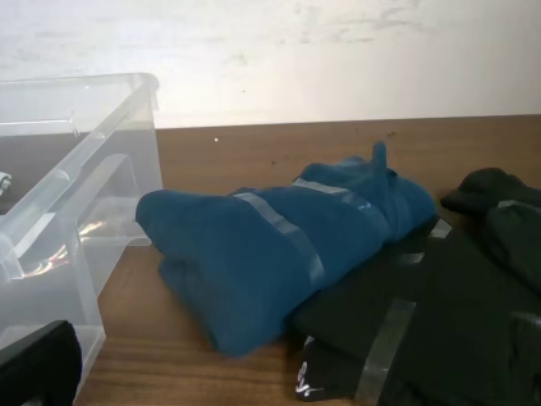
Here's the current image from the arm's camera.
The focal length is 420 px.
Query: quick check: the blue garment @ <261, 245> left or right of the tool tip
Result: left
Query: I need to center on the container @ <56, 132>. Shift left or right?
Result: left
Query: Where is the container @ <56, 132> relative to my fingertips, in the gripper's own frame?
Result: left: 20.8 cm, down: 4.0 cm, forward: 30.2 cm
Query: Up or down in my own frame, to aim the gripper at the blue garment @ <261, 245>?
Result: down
